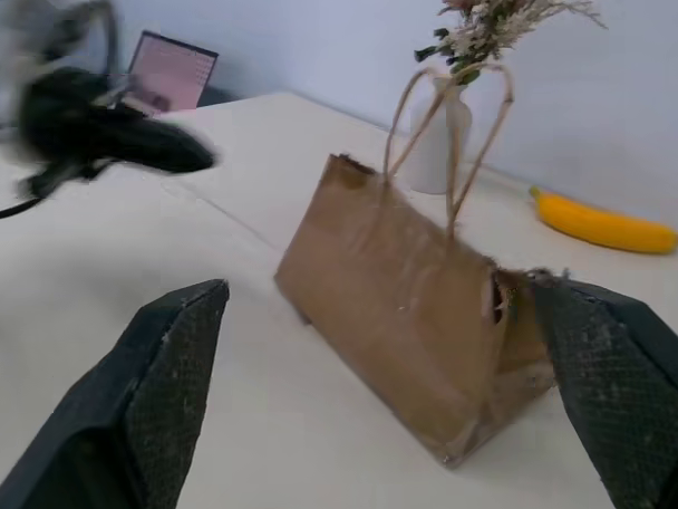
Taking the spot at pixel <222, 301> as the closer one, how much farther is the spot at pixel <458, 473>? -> 6.5 in
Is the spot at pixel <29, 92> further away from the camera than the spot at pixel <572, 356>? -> Yep
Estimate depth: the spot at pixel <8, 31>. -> 8.7 in
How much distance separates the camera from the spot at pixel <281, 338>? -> 13.6 in
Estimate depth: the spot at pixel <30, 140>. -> 9.6 in
